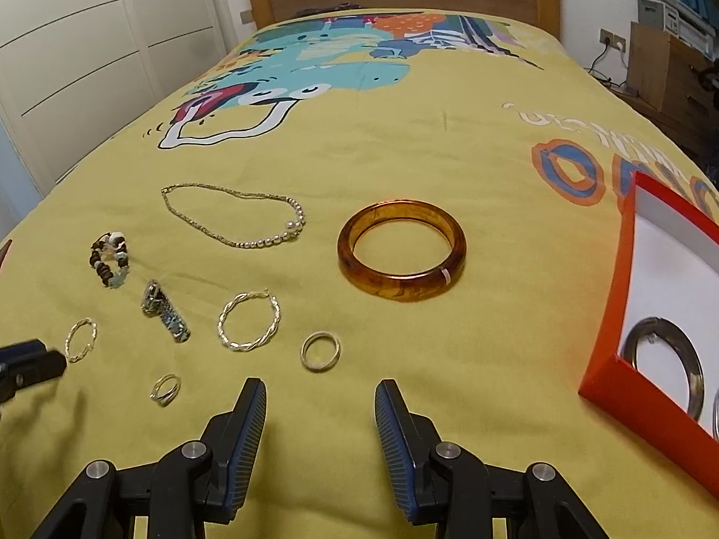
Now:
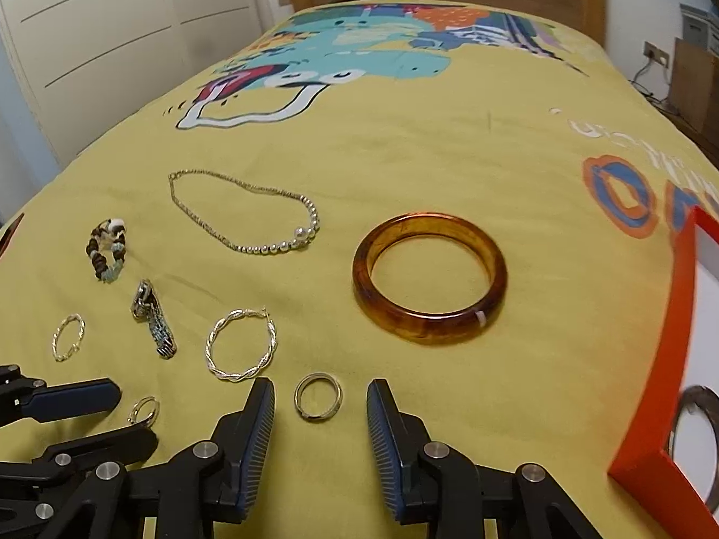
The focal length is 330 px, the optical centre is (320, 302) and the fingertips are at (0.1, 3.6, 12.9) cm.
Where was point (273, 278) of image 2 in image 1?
[271, 264]
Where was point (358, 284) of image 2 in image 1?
[343, 260]
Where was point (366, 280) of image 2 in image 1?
[350, 256]
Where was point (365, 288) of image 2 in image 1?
[349, 262]
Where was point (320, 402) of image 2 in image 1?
[323, 356]
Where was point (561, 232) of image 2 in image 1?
[512, 206]
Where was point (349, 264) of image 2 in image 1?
[334, 246]
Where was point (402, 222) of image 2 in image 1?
[375, 209]
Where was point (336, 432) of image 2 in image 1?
[340, 377]
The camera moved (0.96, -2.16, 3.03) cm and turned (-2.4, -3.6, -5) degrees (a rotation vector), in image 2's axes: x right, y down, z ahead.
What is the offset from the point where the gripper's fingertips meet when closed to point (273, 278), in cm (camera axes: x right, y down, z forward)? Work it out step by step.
Match in image 1: (271, 264)
Lens distortion: small
Corrected for the turn = (271, 264) rotated by (2.4, 3.6, 5) degrees = (296, 247)
Parallax in y = 247 − 278 = -31 px
Pixels from centre = 247 − 302 = -55 px
Depth = (focal length × move down − pixels from centre × move ahead) ÷ parallax = (330 × (-2.16) − (-55) × 3.03) ÷ (-31) = (-712.8 − (-166.65)) ÷ (-31) = -546.15 ÷ (-31) = 17.6 cm
Right of the camera = (x − centre x) × depth ÷ focal length = (273 − 320) × 17.6 ÷ 330 = -2.5 cm
Down from the camera = (y − centre y) × depth ÷ focal length = (278 − 302) × 17.6 ÷ 330 = -1.3 cm
Offset = (right, down, depth) − fingertips = (-2.5, -1.3, 17.6) − (0.1, 3.6, 12.9) = (-2.6, -4.9, 4.7) cm
Between the fingers? no
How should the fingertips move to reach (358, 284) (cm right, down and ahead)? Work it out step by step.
Match in image 1: (343, 260)
Lens distortion: small
Corrected for the turn = (343, 260) rotated by (2.4, 3.6, 5) degrees = (368, 249)
Parallax in y = 249 − 284 = -35 px
Pixels from centre = 249 − 302 = -53 px
Depth = (focal length × move down − pixels from centre × move ahead) ÷ parallax = (330 × (-2.16) − (-53) × 3.03) ÷ (-35) = (-712.8 − (-160.59)) ÷ (-35) = -552.21 ÷ (-35) = 15.8 cm
Right of the camera = (x − centre x) × depth ÷ focal length = (358 − 320) × 15.8 ÷ 330 = 1.8 cm
Down from the camera = (y − centre y) × depth ÷ focal length = (284 − 302) × 15.8 ÷ 330 = -0.9 cm
Offset = (right, down, depth) − fingertips = (1.8, -0.9, 15.8) − (0.1, 3.6, 12.9) = (1.7, -4.5, 2.9) cm
Between the fingers? no
